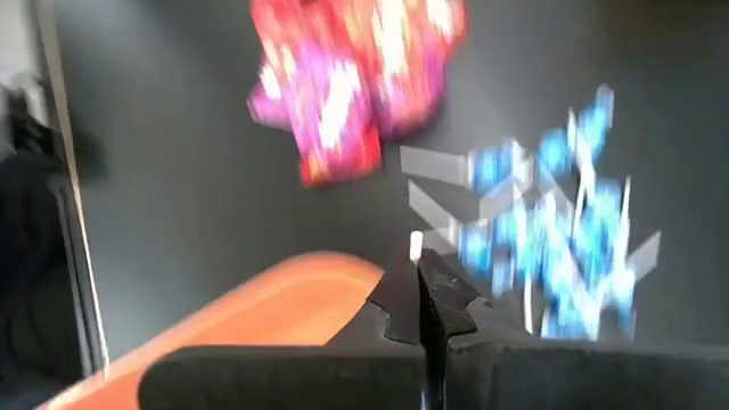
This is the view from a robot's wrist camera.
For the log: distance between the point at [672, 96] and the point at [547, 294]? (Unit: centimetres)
16.7 cm
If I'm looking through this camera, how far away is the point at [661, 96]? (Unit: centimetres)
26.1 cm
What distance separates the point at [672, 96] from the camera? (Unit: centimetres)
25.9 cm
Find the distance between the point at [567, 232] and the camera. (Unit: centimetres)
25.7 cm
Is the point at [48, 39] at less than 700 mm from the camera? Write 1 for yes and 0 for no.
1
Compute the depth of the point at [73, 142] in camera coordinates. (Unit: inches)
15.2 in
